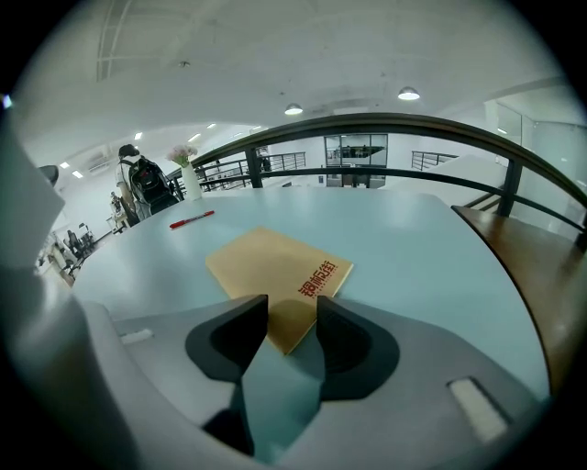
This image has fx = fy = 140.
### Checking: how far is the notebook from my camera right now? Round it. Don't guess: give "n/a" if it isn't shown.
Approximately 14 cm.

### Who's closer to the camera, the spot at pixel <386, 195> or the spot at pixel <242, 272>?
The spot at pixel <242, 272> is closer to the camera.

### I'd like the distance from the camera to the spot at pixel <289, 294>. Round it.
Roughly 12 cm from the viewpoint.

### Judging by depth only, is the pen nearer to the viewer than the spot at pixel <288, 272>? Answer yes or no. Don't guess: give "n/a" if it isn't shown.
no

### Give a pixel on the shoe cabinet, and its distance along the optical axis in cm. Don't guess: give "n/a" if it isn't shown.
n/a

